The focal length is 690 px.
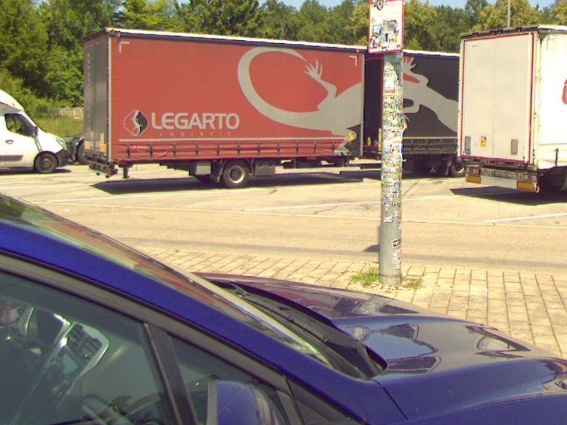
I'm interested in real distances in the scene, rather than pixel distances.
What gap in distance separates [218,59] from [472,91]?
672 cm

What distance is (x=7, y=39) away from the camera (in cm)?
3587

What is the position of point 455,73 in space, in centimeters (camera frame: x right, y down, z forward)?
(442, -343, 1755)

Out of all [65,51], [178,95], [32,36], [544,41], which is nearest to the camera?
[544,41]

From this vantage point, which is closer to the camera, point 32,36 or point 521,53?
point 521,53

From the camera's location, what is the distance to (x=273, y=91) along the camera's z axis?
1944cm

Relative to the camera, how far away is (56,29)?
4536 cm

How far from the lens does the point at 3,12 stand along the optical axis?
36.7 meters

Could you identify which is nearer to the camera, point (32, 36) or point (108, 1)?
point (32, 36)

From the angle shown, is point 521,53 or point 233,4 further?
point 233,4

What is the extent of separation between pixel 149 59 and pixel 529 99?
9333 mm

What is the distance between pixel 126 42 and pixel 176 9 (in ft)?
96.5

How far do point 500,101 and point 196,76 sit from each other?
7.80 metres

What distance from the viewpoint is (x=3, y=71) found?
3279 cm

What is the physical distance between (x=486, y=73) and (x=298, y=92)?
18.2 feet

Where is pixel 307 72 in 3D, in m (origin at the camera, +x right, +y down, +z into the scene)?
(0.69, -3.89, 19.86)

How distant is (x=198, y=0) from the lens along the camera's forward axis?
43.2m

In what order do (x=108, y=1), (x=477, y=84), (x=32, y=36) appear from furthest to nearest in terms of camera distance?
1. (x=108, y=1)
2. (x=32, y=36)
3. (x=477, y=84)

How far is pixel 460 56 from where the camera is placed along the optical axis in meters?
17.3

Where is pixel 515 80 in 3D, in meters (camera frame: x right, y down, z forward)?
(5.41, -2.95, 15.81)

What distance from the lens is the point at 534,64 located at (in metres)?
15.5

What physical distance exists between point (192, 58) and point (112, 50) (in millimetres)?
2124

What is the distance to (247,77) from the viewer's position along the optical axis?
1900 centimetres
